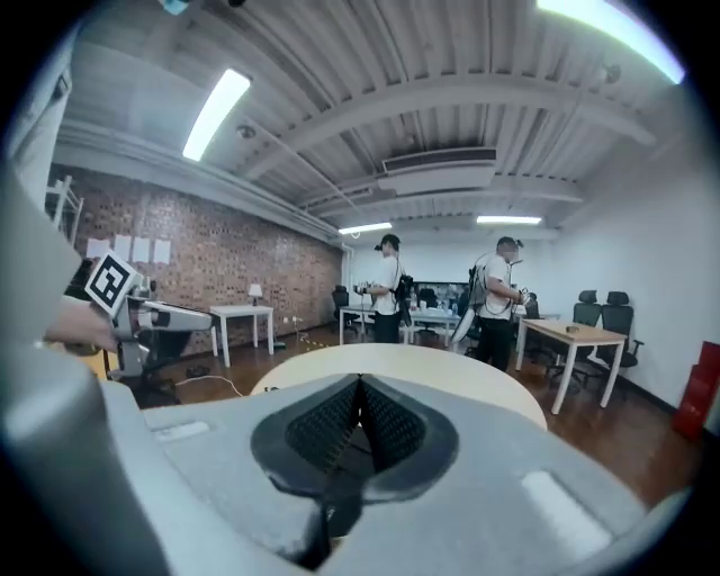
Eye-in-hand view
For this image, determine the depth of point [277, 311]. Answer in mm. approximately 3171 millimeters
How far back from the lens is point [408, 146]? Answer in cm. approximately 182.8 centimeters
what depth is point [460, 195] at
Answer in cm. approximately 236.0 centimeters
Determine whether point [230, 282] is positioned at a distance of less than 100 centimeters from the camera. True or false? false
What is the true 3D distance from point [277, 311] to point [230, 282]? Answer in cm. approximately 110.7 centimeters
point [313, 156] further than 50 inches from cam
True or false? true
